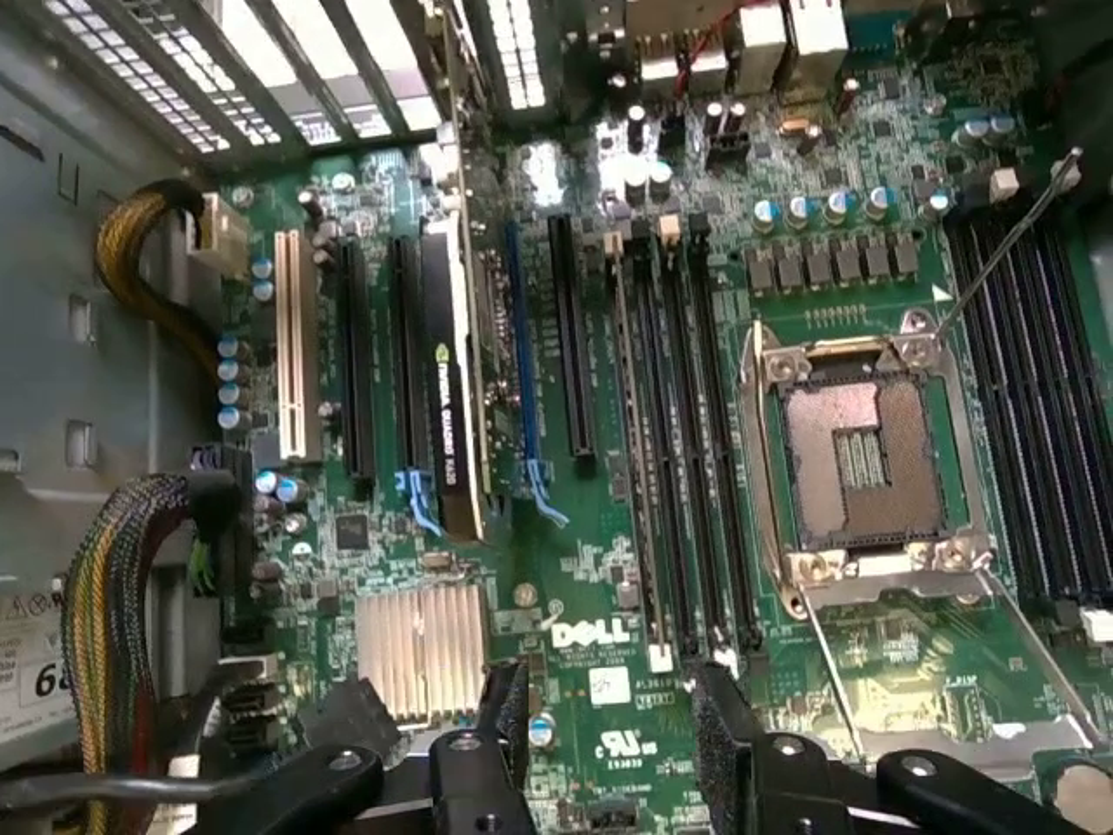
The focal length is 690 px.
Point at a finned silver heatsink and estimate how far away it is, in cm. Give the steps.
Location: (423, 635)
Endpoints: (419, 591), (425, 721)
Apparent size = √((425 - 419)² + (721 - 591)²) = 130 px
Physical size ≈ 4.3 cm
Depth = focal length · physical size / apparent size = 690 · 4.3 / 130 = 22.8 cm
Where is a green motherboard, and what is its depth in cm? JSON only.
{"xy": [952, 674], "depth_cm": 22.4}
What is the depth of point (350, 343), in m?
0.255
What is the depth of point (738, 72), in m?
0.250
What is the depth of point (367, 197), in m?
0.269
